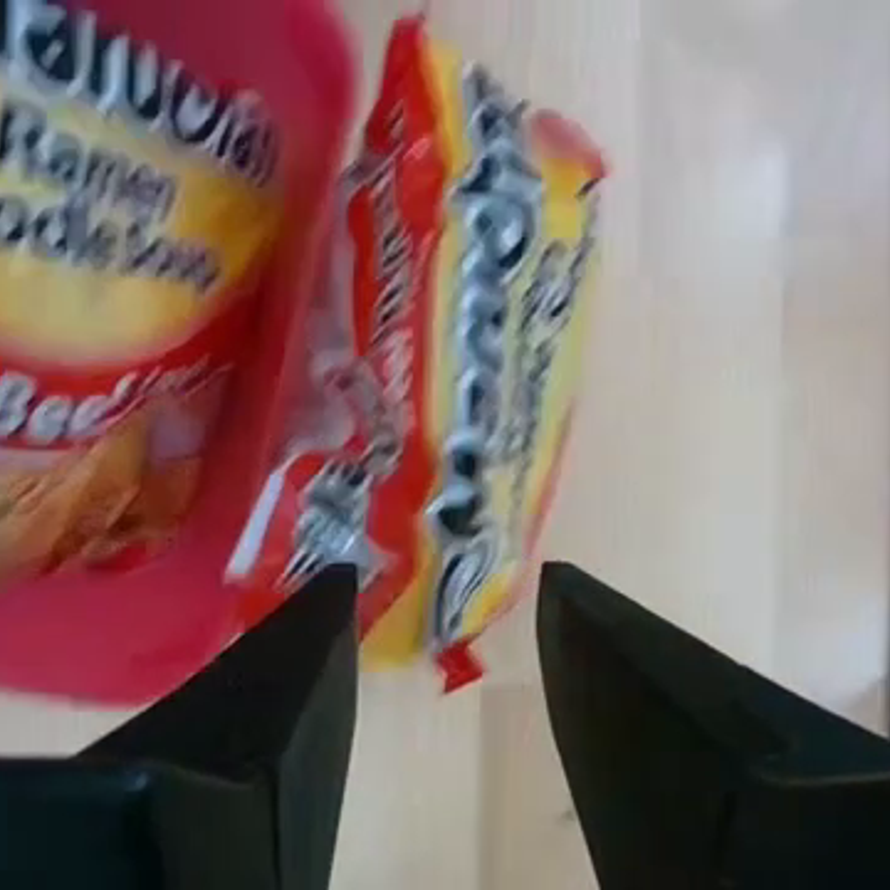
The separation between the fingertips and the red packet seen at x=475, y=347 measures 4 cm.
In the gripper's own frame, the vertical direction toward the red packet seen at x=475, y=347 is up.
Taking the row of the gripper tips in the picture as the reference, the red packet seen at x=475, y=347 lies above it.
